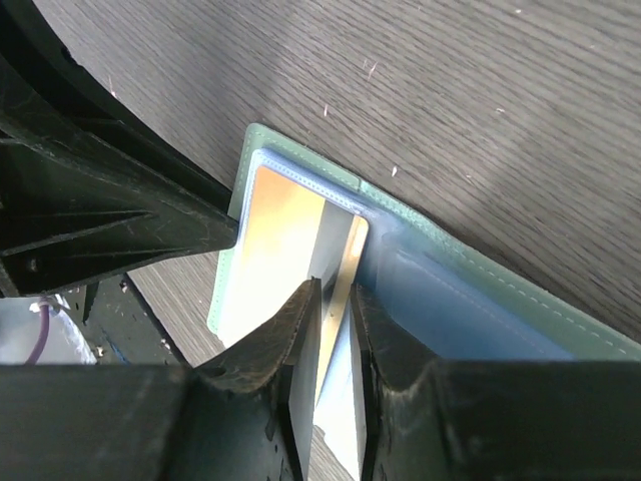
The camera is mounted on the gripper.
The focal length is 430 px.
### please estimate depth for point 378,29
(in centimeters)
13.1

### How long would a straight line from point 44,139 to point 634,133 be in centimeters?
14.7

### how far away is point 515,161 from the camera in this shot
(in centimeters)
11.1

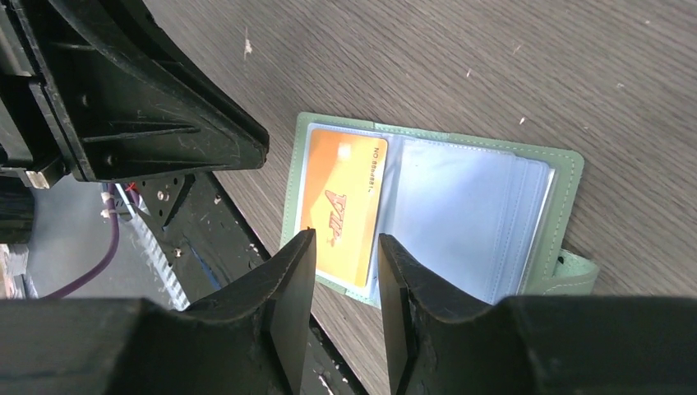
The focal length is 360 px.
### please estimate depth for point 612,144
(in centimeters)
14.2

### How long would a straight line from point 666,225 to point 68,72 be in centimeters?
24.4

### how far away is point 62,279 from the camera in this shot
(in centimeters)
51.1

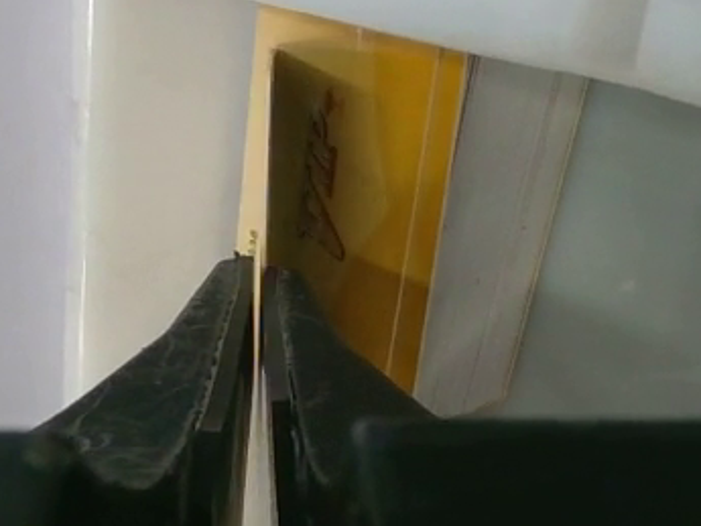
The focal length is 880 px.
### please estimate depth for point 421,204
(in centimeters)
15.8

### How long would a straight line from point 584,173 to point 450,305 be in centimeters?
3.9

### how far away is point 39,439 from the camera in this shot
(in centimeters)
3.9

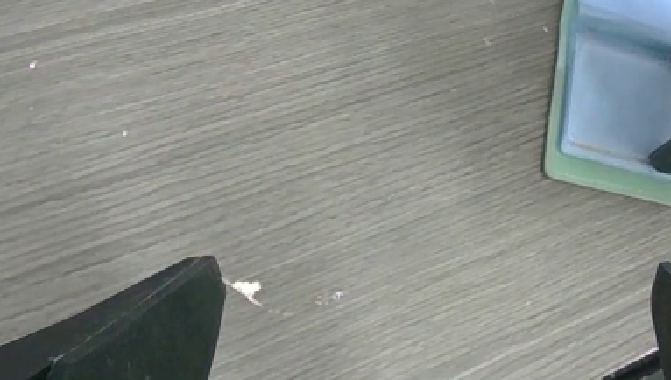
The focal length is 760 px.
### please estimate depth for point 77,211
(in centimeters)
32.4

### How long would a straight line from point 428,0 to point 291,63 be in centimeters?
7.6

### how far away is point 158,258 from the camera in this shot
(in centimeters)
32.6

